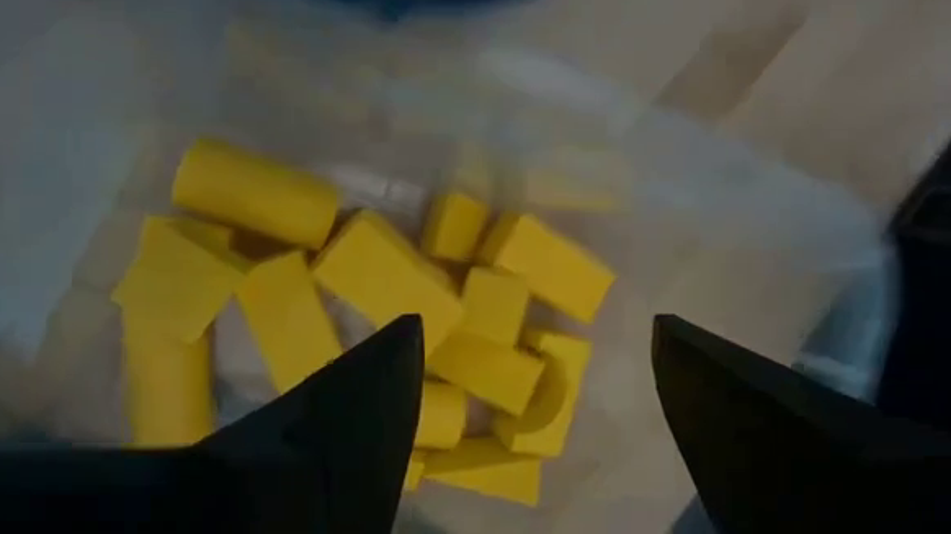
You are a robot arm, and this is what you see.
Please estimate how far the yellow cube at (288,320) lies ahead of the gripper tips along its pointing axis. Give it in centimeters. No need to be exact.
About 10 cm.
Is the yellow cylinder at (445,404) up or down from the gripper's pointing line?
Down.
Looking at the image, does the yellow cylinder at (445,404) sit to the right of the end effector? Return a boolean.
False
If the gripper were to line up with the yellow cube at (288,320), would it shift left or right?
Left.
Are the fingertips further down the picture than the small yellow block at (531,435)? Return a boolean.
False.
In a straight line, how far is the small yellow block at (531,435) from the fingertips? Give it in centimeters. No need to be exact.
About 17 cm.
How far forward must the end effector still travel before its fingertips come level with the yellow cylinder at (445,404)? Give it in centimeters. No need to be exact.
About 11 cm.
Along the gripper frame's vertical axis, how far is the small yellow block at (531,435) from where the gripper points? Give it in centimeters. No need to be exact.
12 cm down.
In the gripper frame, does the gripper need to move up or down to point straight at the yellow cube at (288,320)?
Down.
